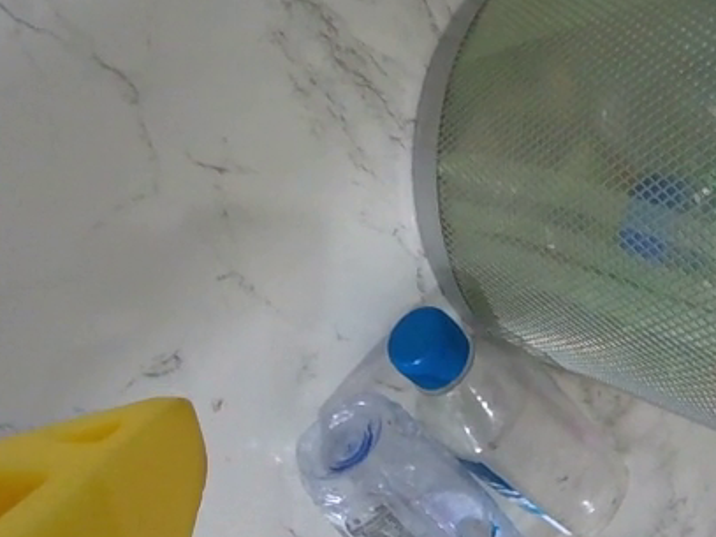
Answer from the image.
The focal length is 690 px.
From fingertips to the blue cap at <428, 345>, what's the distance?

7 inches

